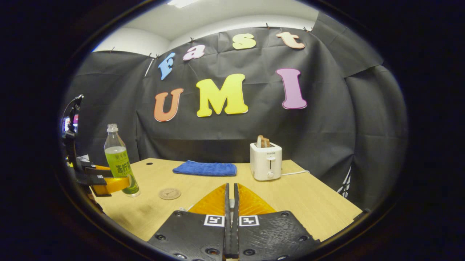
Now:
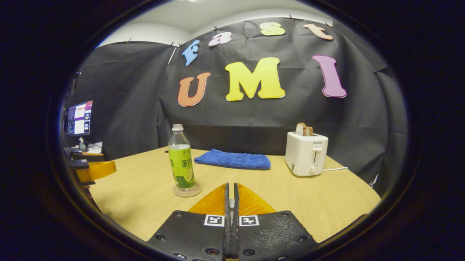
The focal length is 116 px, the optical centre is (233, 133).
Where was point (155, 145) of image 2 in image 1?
[136, 158]
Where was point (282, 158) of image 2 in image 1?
[247, 165]
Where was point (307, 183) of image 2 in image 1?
[266, 186]
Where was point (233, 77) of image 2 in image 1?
[203, 94]
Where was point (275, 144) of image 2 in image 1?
[241, 153]
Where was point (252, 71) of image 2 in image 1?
[219, 89]
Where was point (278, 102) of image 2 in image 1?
[242, 116]
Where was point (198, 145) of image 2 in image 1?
[174, 157]
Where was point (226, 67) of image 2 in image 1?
[197, 84]
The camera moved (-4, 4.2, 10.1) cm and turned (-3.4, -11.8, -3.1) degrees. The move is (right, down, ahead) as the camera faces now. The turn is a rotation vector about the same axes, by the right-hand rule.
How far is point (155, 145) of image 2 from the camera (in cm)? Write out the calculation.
Same point in image 1: (136, 158)
Lens distortion: too large to triangulate
Depth ≈ 94.7 cm
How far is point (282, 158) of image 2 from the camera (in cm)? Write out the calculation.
Same point in image 1: (247, 165)
Lens distortion: too large to triangulate
Depth ≈ 56.9 cm
